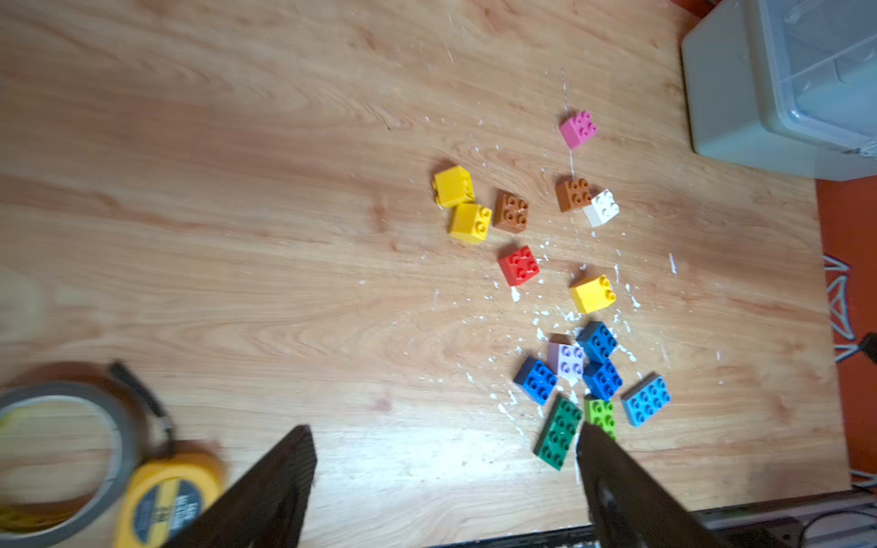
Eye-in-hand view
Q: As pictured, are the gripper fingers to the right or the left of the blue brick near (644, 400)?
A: Left.
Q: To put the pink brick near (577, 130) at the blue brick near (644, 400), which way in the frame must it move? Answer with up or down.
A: Down.
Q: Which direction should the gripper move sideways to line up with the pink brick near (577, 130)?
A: Right.
